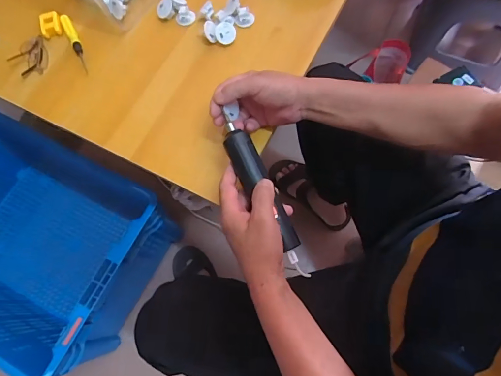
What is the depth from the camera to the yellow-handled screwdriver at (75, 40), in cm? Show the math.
Edges: (59, 15), (87, 71)
True size across the view: about 10.4 cm
Size in pixels = sqrt((87 - 59)^2 + (71 - 15)^2) = 63 px
Focal length: about 350 px
Distance from the camera = focal length * true size / size in pixels = 350 * 10.4 / 63 = 57.8 cm
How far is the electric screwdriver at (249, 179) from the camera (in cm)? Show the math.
Edges: (228, 131), (287, 251)
True size across the view: about 16.7 cm
Size in pixels = sqrt((287 - 228)^2 + (251 - 131)^2) = 134 px
Distance from the camera = focal length * true size / size in pixels = 350 * 16.7 / 134 = 43.6 cm
